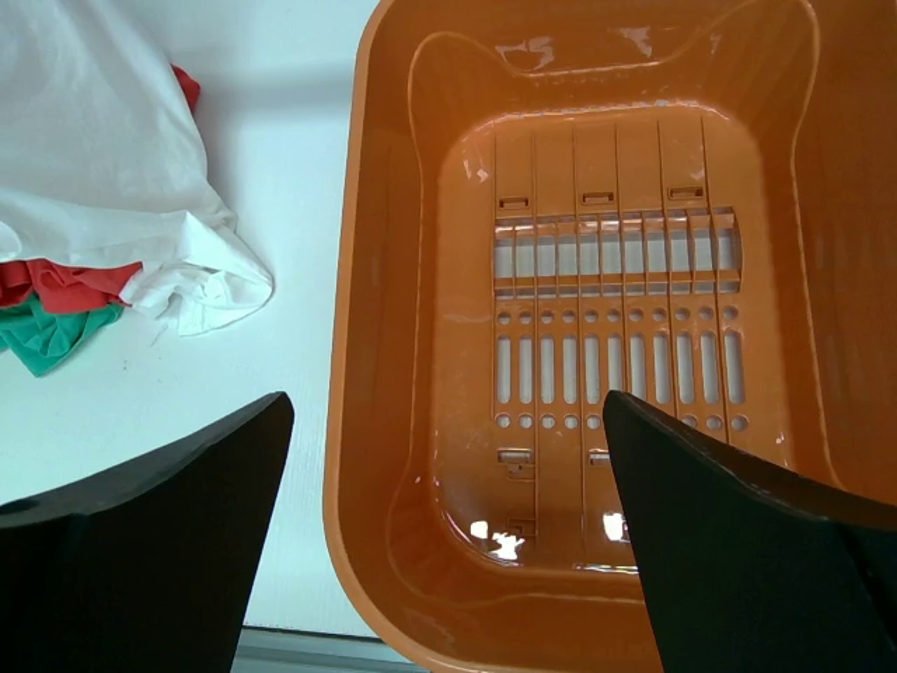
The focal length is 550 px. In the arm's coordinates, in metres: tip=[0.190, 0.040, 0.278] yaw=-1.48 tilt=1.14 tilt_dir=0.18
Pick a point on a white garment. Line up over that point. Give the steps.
White garment: pixel (104, 185)
Going straight down, the gripper lands at: (513, 456)
Gap right in the image ~ -0.271 m
Gap up in the image ~ 0.180 m
Image right, in the arm's axes = (cos(yaw), sin(yaw)) = (cos(-1.48), sin(-1.48)) = (0.091, -0.996)
Image up, in the arm's axes = (-sin(yaw), cos(yaw)) = (0.996, 0.091)
Move = gap right * image right + gap up * image up = -0.271 * (0.091, -0.996) + 0.180 * (0.996, 0.091) = (0.155, 0.286) m
Goal = tip + move = (0.190, 0.040) + (0.155, 0.286) = (0.345, 0.326) m
Length of the move = sqrt(0.155**2 + 0.286**2) = 0.325 m
Already lined up (within 0.02 m)? 0.325 >= 0.02, so no
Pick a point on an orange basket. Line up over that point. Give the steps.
Orange basket: pixel (608, 195)
Going straight down, the gripper lands at: (513, 456)
Gap right in the image ~ 0.079 m
Gap up in the image ~ 0.194 m
Image right, in the arm's axes = (cos(yaw), sin(yaw)) = (cos(-1.48), sin(-1.48)) = (0.091, -0.996)
Image up, in the arm's axes = (-sin(yaw), cos(yaw)) = (0.996, 0.091)
Move = gap right * image right + gap up * image up = 0.079 * (0.091, -0.996) + 0.194 * (0.996, 0.091) = (0.200, -0.061) m
Goal = tip + move = (0.190, 0.040) + (0.200, -0.061) = (0.390, -0.021) m
Length of the move = sqrt(0.200**2 + (-0.061)**2) = 0.209 m
Already lined up (within 0.02 m)? 0.209 >= 0.02, so no
